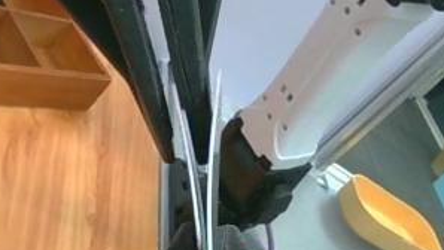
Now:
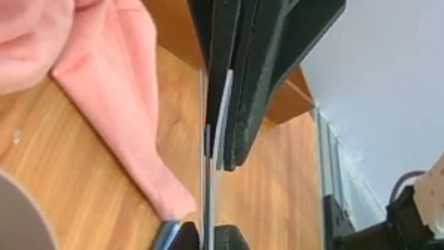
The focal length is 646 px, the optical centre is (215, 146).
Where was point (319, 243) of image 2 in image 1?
[155, 218]
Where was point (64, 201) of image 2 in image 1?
out of view
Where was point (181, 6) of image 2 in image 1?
out of view
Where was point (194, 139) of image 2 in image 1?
out of view
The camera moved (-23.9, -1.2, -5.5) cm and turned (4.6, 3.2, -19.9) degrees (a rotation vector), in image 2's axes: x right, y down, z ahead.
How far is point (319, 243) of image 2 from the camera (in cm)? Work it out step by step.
In image 1: (155, 218)
Lens distortion: small
Corrected for the turn = (155, 218) rotated by (-4.6, -3.2, 19.9) degrees = (88, 239)
Parallax in x = 88 - 319 = -231 px
Pixels from centre = 88 - 215 = -127 px
Depth = (focal length * move right - pixels from centre * move ahead) / parallax = (646 * (-23.9) - (-127) * (-5.5)) / (-231) = (-15439.4 - 698.5) / (-231) = -16137.9 / (-231) = 69.9 cm
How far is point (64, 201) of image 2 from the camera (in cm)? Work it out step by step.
In image 1: out of view, so can't triangulate
Depth by eye ~ 34.5 cm
